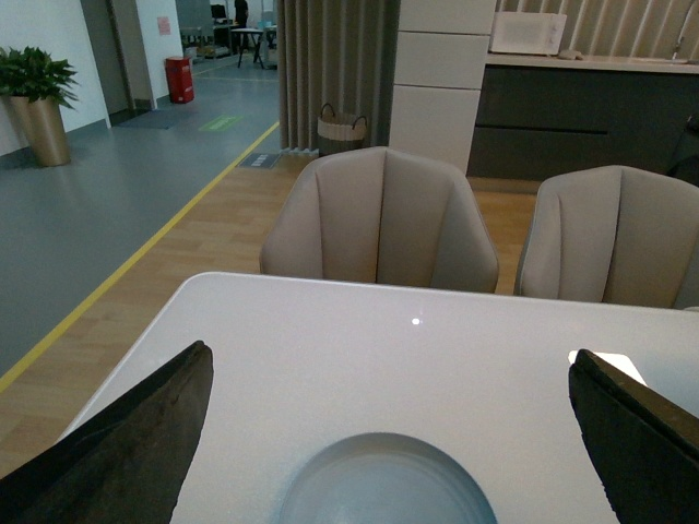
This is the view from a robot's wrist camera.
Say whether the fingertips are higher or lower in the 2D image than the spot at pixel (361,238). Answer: lower
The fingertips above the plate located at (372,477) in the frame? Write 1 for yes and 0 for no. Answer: 1
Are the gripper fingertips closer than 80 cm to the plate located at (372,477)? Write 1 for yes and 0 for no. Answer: 1
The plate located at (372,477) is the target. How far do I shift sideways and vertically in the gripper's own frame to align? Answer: 1.6 cm right, 33.9 cm down
